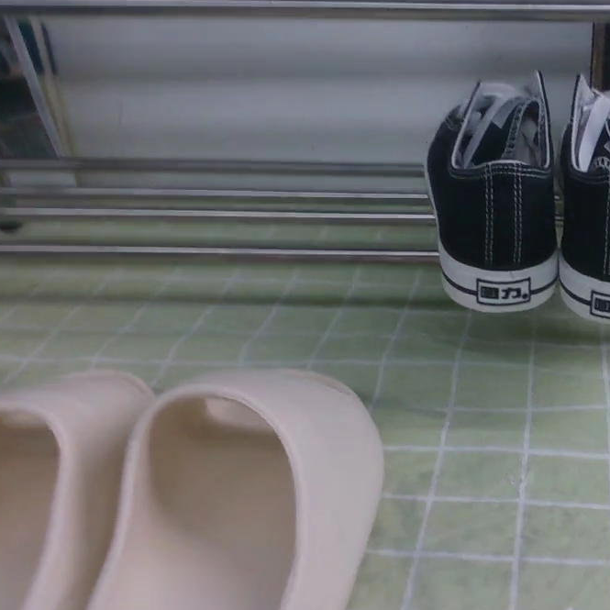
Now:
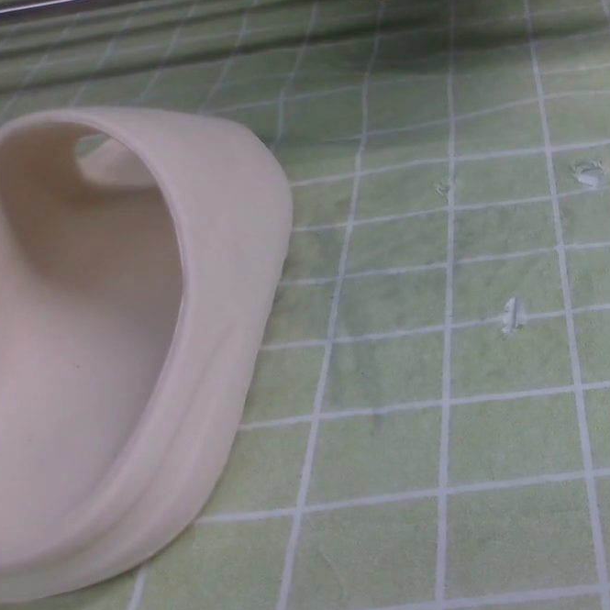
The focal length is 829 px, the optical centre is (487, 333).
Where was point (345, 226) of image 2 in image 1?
[426, 500]
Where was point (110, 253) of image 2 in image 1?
[223, 498]
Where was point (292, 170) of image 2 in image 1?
[385, 433]
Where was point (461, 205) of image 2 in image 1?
[531, 499]
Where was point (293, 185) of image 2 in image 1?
[385, 449]
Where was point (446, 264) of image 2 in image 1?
[512, 559]
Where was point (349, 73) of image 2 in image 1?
[442, 345]
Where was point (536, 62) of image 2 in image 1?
[606, 367]
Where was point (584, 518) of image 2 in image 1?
out of view
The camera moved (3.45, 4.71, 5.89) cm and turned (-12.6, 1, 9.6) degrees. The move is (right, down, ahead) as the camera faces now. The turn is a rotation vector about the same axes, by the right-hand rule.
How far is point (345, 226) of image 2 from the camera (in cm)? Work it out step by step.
In image 1: (426, 500)
Lens distortion: small
Without the rotation = (426, 500) rotated by (12.6, -1, -9.6) degrees = (426, 325)
Disparity in y = 325 - 226 = 99 px
Pixels from centre = 325 - 333 = -8 px
Depth = (focal length · move down - pixels from centre · move ahead) / disparity = (829 · 4.71 - (-8) · 5.89) / 99 = (3904.59 - (-47.12)) / 99 = 3951.71 / 99 = 39.9 cm
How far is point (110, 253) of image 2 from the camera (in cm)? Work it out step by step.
In image 1: (223, 498)
Lens distortion: small
Without the rotation = (223, 498) rotated by (12.6, -1, -9.6) degrees = (229, 357)
Disparity in x = 229 - 110 = 119 px
Pixels from centre = 229 - 487 = -258 px
Depth = (focal length · move right - pixels from centre · move ahead) / disparity = (829 · 3.45 - (-258) · 5.89) / 119 = (2860.05 - (-1519.62)) / 119 = 4379.67 / 119 = 36.8 cm
